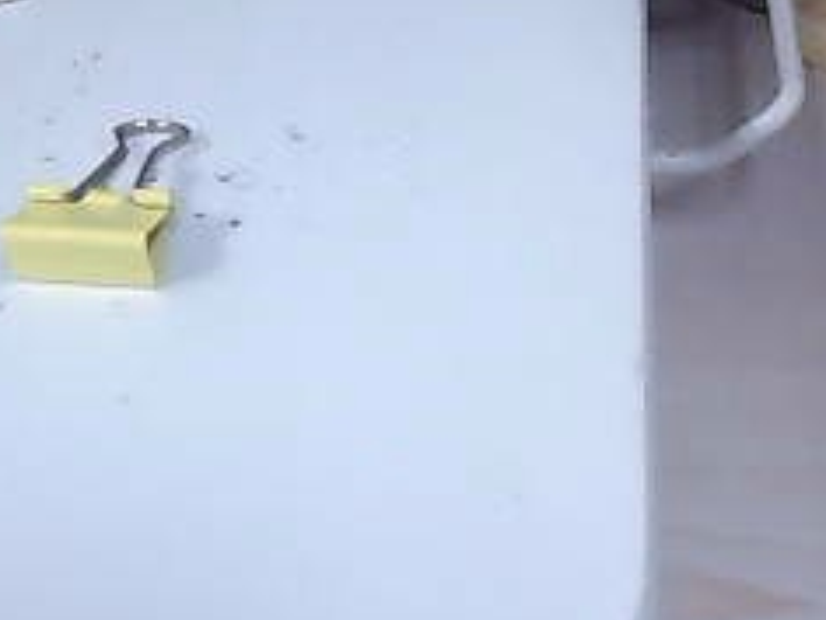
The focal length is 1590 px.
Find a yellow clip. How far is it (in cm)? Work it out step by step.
Position in the image: (85, 232)
Opposite edges: (28, 195), (171, 205)
Size in pixels = sqrt((171 - 28)^2 + (205 - 195)^2) = 143 px
True size ≈ 2.5 cm
Distance from the camera = focal length * true size / size in pixels = 1590 * 2.5 / 143 = 27.8 cm
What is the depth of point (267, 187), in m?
0.28
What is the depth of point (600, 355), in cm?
24.1
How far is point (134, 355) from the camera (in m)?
0.25
